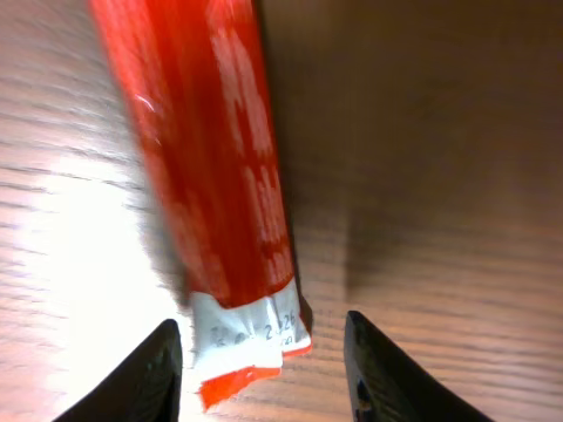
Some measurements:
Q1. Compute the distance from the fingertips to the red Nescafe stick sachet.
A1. 2.8 in

